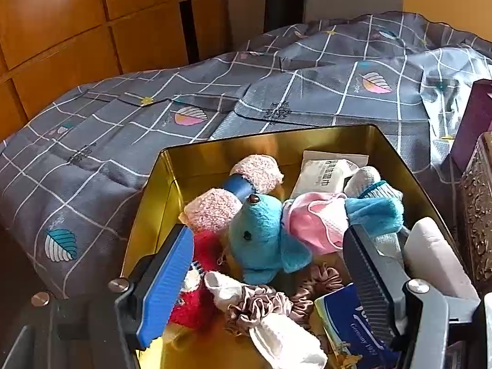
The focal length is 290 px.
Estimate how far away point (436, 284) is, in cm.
17.1
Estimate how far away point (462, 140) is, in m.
0.327
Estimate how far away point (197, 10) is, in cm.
115.2
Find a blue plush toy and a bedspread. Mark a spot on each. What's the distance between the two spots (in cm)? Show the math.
Blue plush toy: at (262, 247), depth ≈ 22.2 cm
Bedspread: at (67, 180), depth ≈ 38.6 cm
Offset across the image ≈ 32.3 cm
Depth offset = 38.6 − 22.2 = 16.4 cm
Distance = √(offset across the image² + depth offset²) = √(32.3² + 16.4²) = 36.2 cm
